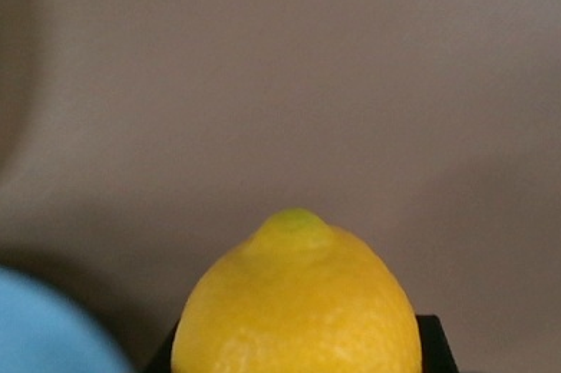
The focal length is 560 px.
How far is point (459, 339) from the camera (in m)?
0.271
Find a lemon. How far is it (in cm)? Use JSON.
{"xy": [296, 352], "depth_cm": 11.1}
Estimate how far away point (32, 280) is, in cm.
26.5
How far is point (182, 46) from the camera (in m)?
0.262
